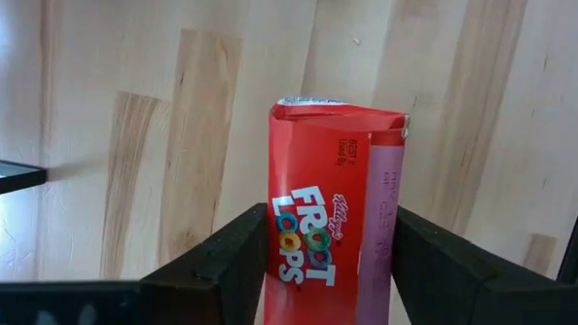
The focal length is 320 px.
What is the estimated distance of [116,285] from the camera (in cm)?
3.6

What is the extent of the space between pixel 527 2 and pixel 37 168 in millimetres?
351

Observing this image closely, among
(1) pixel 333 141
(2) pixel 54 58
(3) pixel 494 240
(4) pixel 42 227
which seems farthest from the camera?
(4) pixel 42 227

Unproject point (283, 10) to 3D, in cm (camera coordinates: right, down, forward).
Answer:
(-0.3, -9.7, 20.0)

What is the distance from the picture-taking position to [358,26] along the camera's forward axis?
19.5cm

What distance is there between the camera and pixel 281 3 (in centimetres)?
19.9

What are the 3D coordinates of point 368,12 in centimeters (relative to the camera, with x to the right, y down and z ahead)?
(4.9, -9.3, 19.3)

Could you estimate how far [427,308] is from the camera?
7.5 centimetres

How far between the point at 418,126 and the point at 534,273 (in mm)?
152

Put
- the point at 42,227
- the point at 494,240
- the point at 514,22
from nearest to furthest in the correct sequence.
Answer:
the point at 514,22 → the point at 494,240 → the point at 42,227

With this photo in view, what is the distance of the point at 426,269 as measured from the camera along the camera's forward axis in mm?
75

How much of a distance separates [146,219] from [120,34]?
0.132m

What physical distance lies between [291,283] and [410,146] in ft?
0.466

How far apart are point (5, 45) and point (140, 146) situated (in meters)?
0.121

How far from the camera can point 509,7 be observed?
0.596 ft

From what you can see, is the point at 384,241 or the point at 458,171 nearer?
the point at 384,241

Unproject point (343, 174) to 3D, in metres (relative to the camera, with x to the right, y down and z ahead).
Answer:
(0.015, 0.003, 0.086)

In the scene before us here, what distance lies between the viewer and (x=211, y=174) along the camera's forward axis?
224 millimetres

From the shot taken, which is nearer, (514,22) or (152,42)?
(514,22)

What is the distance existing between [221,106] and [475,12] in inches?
6.67

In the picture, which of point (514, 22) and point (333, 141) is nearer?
point (333, 141)

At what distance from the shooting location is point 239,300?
0.235 feet

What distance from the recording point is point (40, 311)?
3.7 cm
